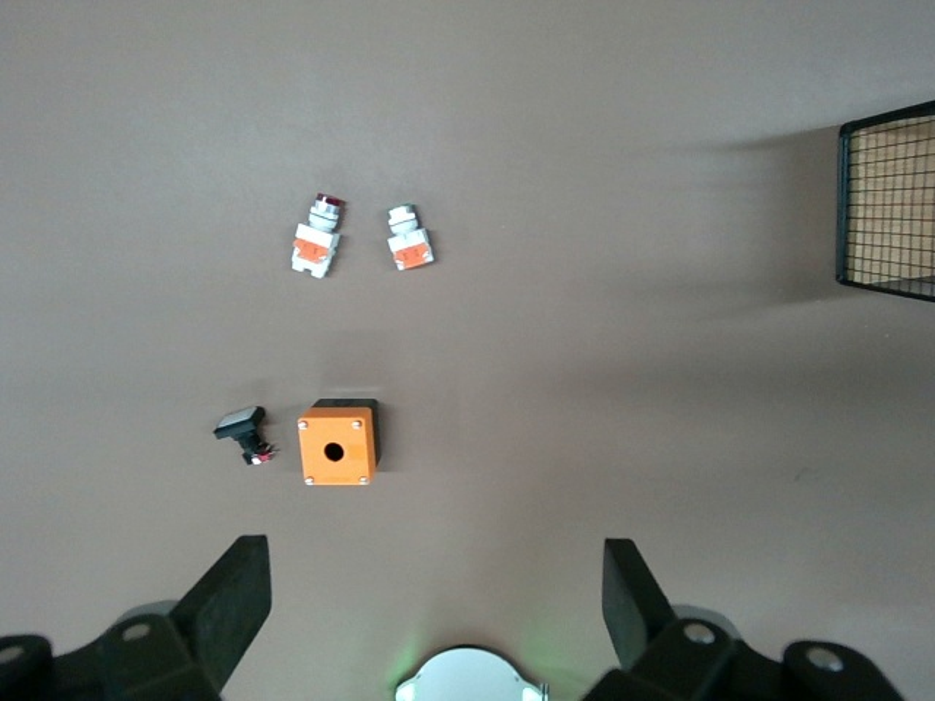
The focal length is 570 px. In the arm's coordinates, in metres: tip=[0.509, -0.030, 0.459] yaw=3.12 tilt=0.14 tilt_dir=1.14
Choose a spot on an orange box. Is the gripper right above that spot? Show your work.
Orange box: at (339, 430)
Spot straight below the gripper: (486, 322)
Error right in the image ≈ -0.154 m
Error up in the image ≈ -0.104 m
Image right, in the arm's axes = (cos(yaw), sin(yaw)) = (cos(3.12), sin(3.12)) = (-1.000, 0.022)
Image up, in the arm's axes = (-sin(yaw), cos(yaw)) = (-0.022, -1.000)
Move = error right × image right + error up × image up = -0.154 × (-1.000, 0.022) + (-0.104) × (-0.022, -1.000) = (0.156, 0.101) m
New position = tip + move = (0.509, -0.030) + (0.156, 0.101) = (0.665, 0.071) m
Distance to move = √(0.156² + 0.101²) = 0.186 m
Lined up (within 0.02 m)? 0.186 ≥ 0.02, so no
